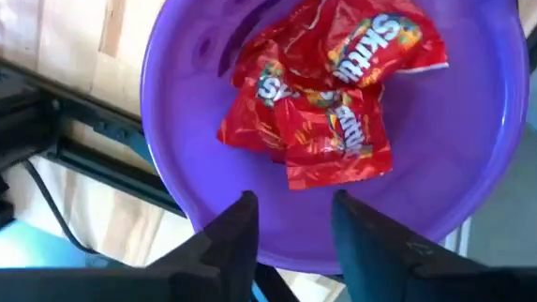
Operator: Is the gripper's aim off the purple bucket at <490, 167> by no more than 2 in?
1: Yes
2: No
Robot: 2: No
Operator: Going 0.45 in along the direction the fingers point: short of the purple bucket at <490, 167> still?
1: No
2: Yes
Robot: 2: Yes
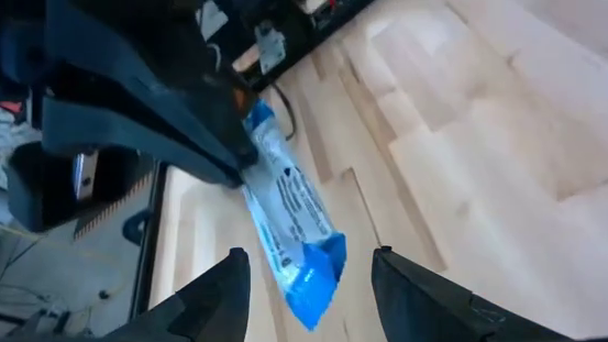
Operator: Going 1 in along the direction the fingers point: short of the blue-and-white candy still?
1: No
2: Yes
Robot: 1: No
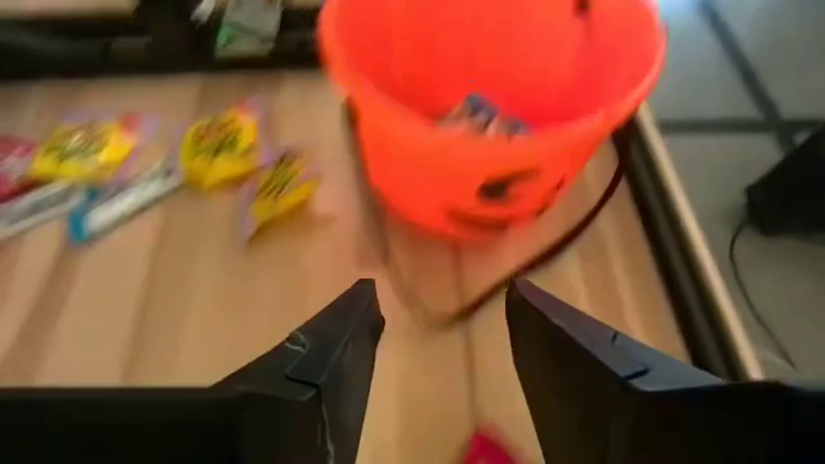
Operator: Going 20 in along the direction the fingers point: short of the blue-and-white packet at <480, 117> still?
1: Yes
2: No
Robot: 2: No
